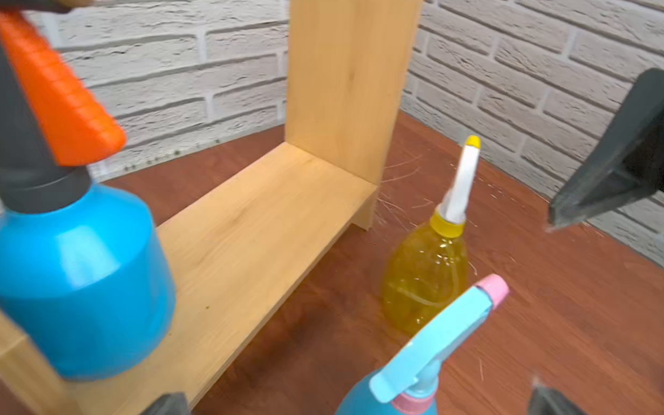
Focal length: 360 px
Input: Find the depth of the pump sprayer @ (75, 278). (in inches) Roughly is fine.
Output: 8
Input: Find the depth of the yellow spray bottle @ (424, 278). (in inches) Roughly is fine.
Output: 14
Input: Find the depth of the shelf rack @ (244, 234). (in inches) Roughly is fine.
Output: 15
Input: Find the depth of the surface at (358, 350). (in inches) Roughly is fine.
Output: 15
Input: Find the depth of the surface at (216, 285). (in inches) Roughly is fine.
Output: 13
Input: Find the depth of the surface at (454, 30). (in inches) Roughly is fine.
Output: 28
